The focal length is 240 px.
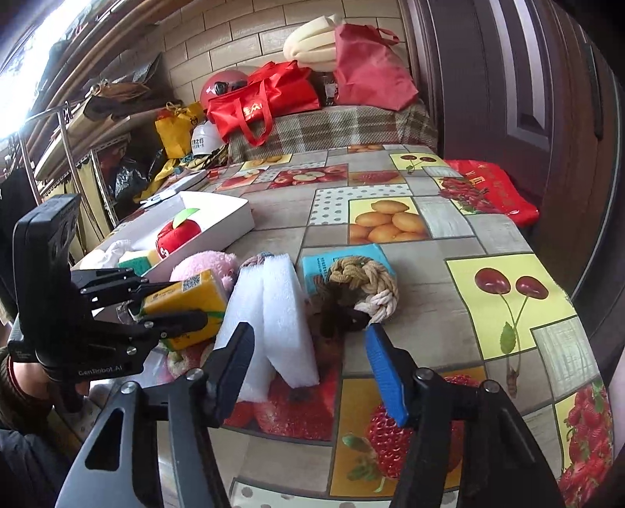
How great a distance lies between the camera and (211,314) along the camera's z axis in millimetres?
177

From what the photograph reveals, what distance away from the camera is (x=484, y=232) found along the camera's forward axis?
0.780 feet

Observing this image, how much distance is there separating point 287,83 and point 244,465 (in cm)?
90.6

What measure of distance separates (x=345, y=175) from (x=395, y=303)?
0.356 m

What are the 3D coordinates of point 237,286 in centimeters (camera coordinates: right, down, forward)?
(-5.2, 1.5, 17.0)

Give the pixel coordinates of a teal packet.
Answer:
(324, 265)

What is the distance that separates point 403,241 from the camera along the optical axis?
0.260 metres

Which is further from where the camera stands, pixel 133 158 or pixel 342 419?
pixel 133 158

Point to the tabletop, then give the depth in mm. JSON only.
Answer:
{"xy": [449, 235], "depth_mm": 251}

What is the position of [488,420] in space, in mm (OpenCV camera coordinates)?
(50, 43, 43)

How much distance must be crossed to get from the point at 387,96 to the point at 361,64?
0.483 feet

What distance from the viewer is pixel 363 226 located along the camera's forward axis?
0.985ft

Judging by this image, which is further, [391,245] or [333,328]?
[391,245]

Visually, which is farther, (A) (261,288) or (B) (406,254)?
(B) (406,254)

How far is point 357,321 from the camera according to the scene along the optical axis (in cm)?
16.8

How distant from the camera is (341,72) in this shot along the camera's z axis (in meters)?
0.578

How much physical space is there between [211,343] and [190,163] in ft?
3.289

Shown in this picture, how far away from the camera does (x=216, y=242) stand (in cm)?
29.6

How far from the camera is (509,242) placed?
215 mm
